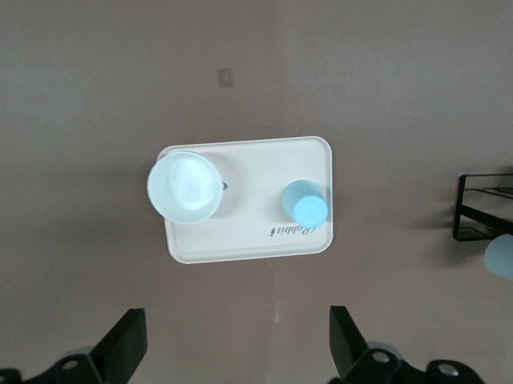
> How much jaw opening does the white bowl require?
12.0 cm or so.
> I want to know how far the white bowl located at x=184, y=180 is from the light blue cup located at x=303, y=203.
Roughly 20.6 cm in a straight line.
> Please tell me the depth of the light blue cup located at x=303, y=203 as seen from the camera.
I'd say 48.5 cm.
